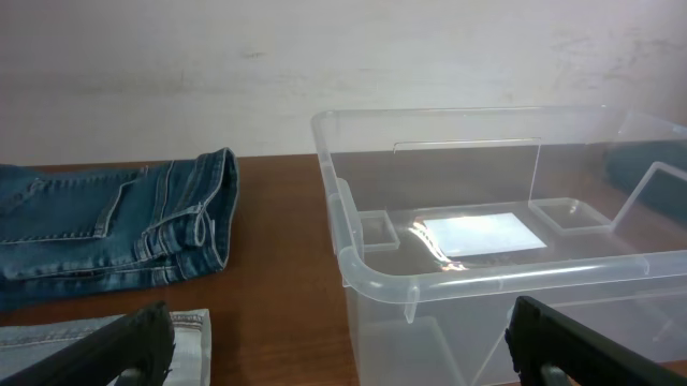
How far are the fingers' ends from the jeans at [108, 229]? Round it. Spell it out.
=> Thirty-four centimetres
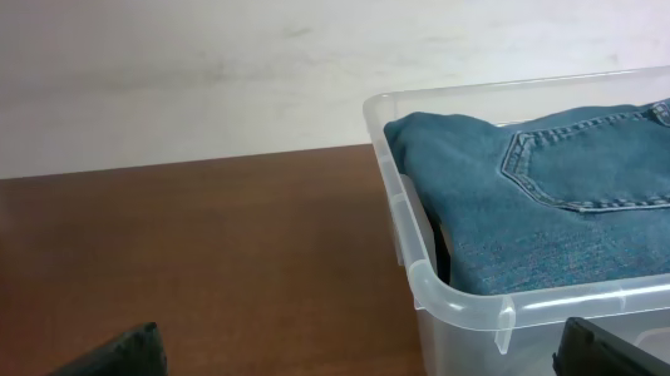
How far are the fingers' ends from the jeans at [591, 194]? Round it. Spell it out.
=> Twenty-one centimetres
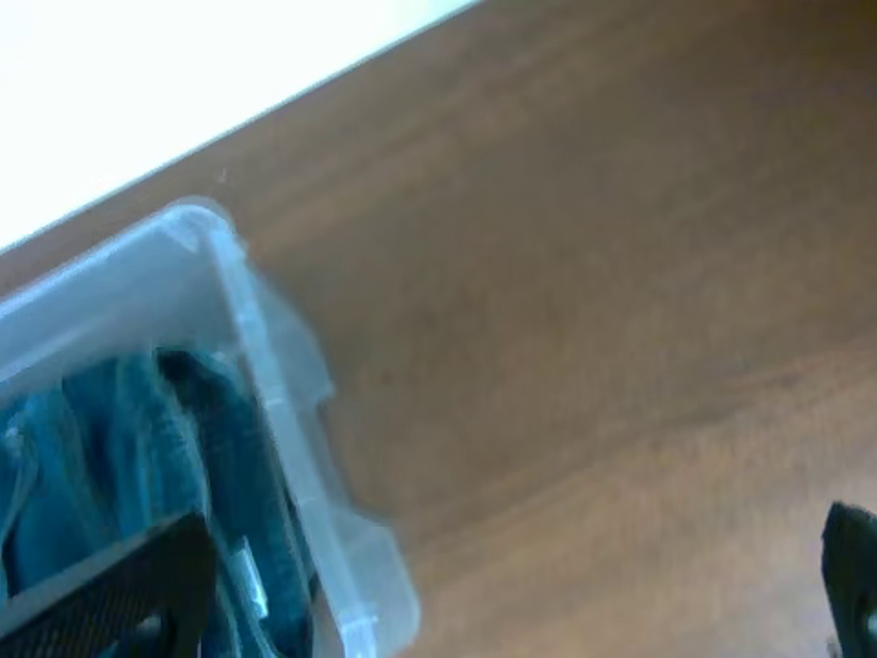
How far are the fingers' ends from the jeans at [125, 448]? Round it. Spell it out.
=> Twenty-eight centimetres
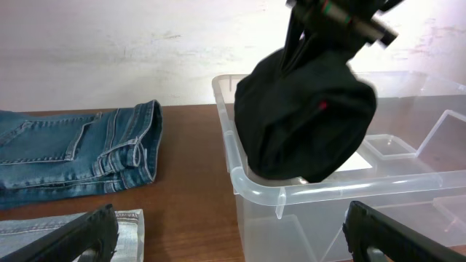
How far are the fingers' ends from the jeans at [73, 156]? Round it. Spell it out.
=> Thirty-four centimetres
